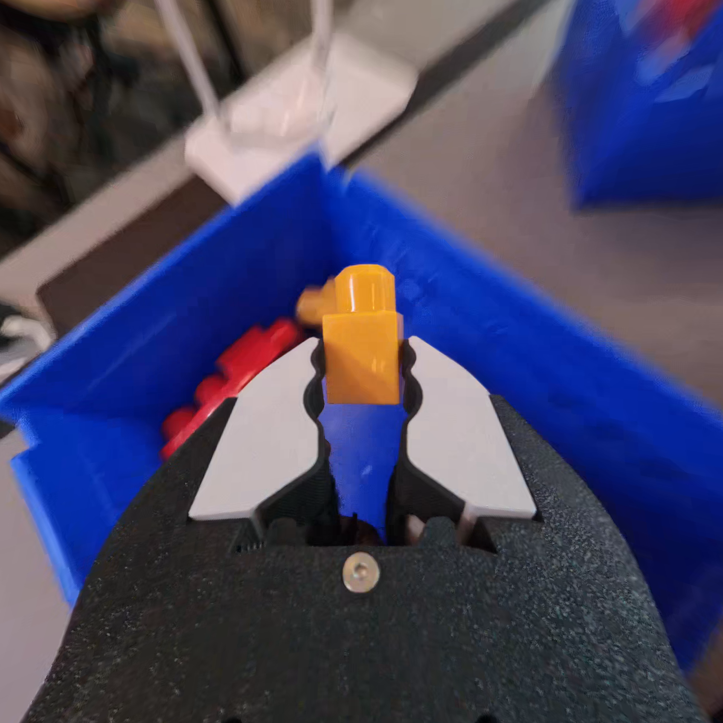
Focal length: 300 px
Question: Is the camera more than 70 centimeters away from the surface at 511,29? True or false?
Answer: False

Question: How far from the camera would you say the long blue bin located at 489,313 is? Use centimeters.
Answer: 15.0 centimeters

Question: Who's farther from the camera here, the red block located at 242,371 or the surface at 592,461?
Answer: The red block located at 242,371

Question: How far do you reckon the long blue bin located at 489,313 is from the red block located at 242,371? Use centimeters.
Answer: 16.1 centimeters

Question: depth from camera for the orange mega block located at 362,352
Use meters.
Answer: 0.126 meters

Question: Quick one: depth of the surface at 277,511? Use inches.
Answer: 2.6 inches

